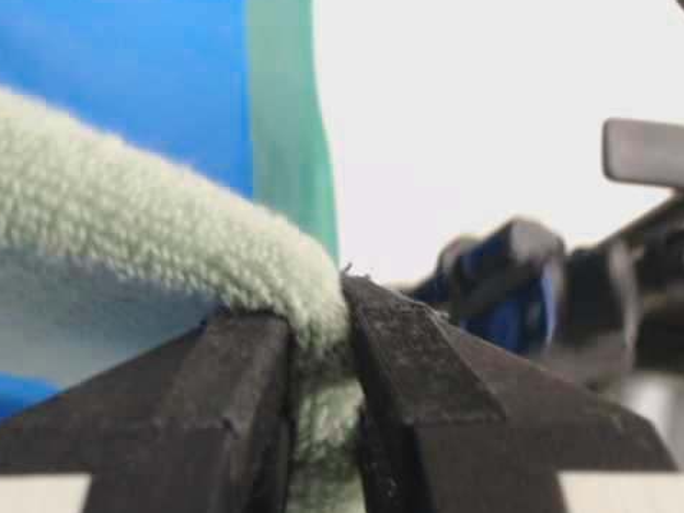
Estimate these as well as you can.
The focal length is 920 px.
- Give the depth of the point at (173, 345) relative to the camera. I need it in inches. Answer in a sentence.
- The distance from the camera to the point at (173, 345) is 4.6 in.
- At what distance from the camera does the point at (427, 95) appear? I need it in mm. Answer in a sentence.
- From the lens, the point at (427, 95) is about 541 mm away.
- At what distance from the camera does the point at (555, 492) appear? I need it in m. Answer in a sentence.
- The distance from the camera to the point at (555, 492) is 0.077 m.
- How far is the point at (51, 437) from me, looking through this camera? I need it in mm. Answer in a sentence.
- The camera sees the point at (51, 437) at a depth of 88 mm.
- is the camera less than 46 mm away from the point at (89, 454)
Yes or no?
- no
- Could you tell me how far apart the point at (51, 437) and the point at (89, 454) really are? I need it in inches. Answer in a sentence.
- As the crow flies, the point at (51, 437) to the point at (89, 454) is 0.2 in.
